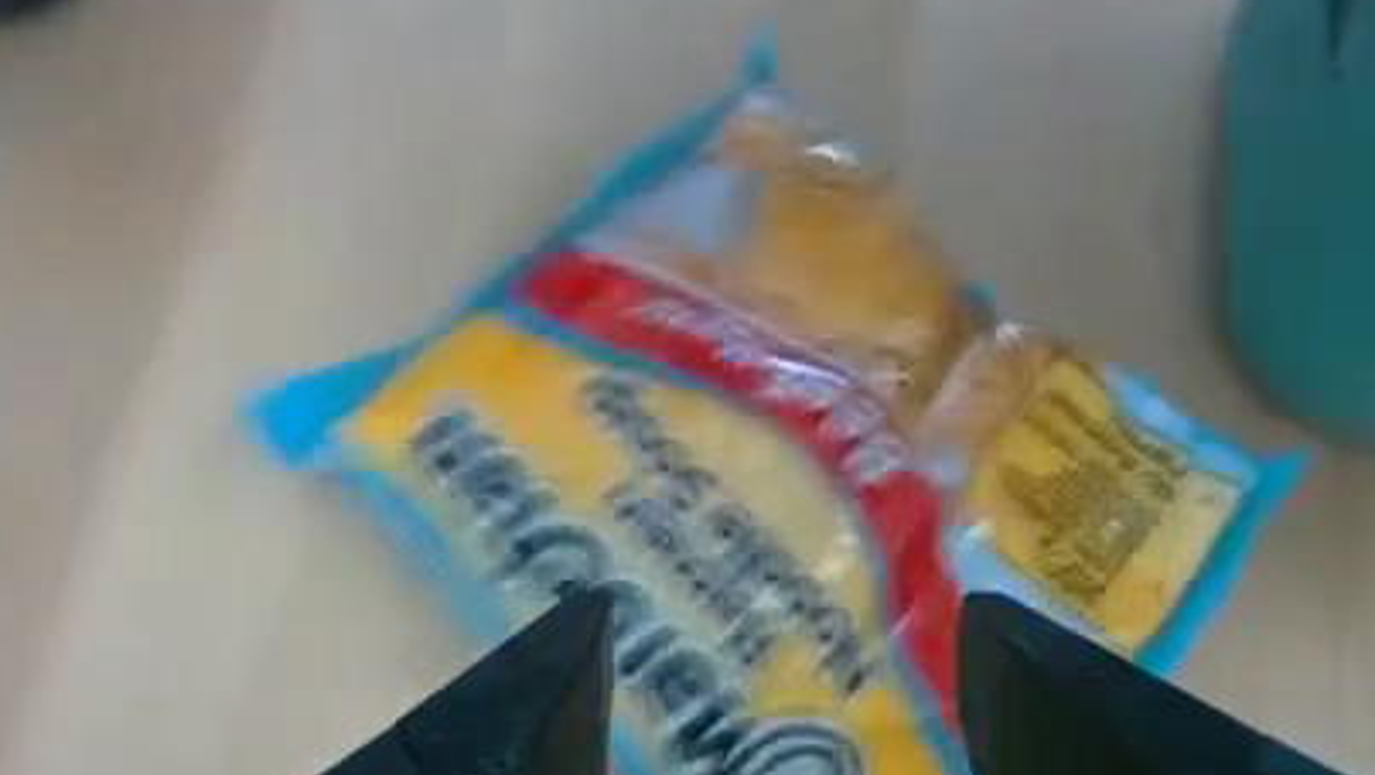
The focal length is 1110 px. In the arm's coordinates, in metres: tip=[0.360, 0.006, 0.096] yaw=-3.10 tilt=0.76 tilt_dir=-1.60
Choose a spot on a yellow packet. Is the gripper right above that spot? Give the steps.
Yellow packet: pixel (772, 551)
Where the gripper would land: (713, 743)
Offset right in the image ≈ 0.009 m
Offset up in the image ≈ 0.031 m
Image right, in the arm's axes = (cos(yaw), sin(yaw)) = (cos(-3.10), sin(-3.10)) = (-0.999, -0.042)
Image up, in the arm's axes = (-sin(yaw), cos(yaw)) = (0.042, -0.999)
Move = offset right × image right + offset up × image up = 0.009 × (-0.999, -0.042) + 0.031 × (0.042, -0.999) = (-0.008, -0.031) m
New position = tip + move = (0.360, 0.006) + (-0.008, -0.031) = (0.352, -0.025) m
Length of the move = √((-0.008)² + (-0.031)²) = 0.032 m
Lined up (within 0.02 m)? 0.032 ≥ 0.02, so no
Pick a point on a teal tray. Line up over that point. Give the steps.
Teal tray: pixel (1373, 261)
Where the gripper would land: (713, 743)
Offset right in the image ≈ 0.105 m
Offset up in the image ≈ 0.071 m
Image right, in the arm's axes = (cos(yaw), sin(yaw)) = (cos(-3.10), sin(-3.10)) = (-0.999, -0.042)
Image up, in the arm's axes = (-sin(yaw), cos(yaw)) = (0.042, -0.999)
Move = offset right × image right + offset up × image up = 0.105 × (-0.999, -0.042) + 0.071 × (0.042, -0.999) = (-0.102, -0.075) m
New position = tip + move = (0.360, 0.006) + (-0.102, -0.075) = (0.258, -0.069) m
Length of the move = √((-0.102)² + (-0.075)²) = 0.127 m
Lined up to begin with (within 0.02 m)? 0.127 ≥ 0.02, so no
